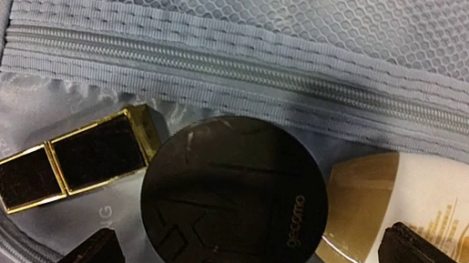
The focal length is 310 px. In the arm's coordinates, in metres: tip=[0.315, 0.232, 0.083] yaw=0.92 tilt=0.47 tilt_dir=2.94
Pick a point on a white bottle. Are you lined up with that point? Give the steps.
White bottle: at (451, 202)
Where the gripper would land: (251, 247)
Gap right in the picture ≈ 0.072 m
Gap up in the picture ≈ 0.010 m
Picture right, in the arm's axes = (cos(yaw), sin(yaw)) = (cos(0.92), sin(0.92)) = (0.606, 0.796)
Picture up, in the arm's axes = (-sin(yaw), cos(yaw)) = (-0.796, 0.606)
Move = gap right · picture right + gap up · picture up = 0.072 · (0.606, 0.796) + 0.010 · (-0.796, 0.606) = (0.036, 0.063) m
New position = tip + move = (0.315, 0.232) + (0.036, 0.063) = (0.351, 0.295) m
Length of the move = √(0.036² + 0.063²) = 0.073 m
Lined up (within 0.02 m)? 0.073 ≥ 0.02, so no
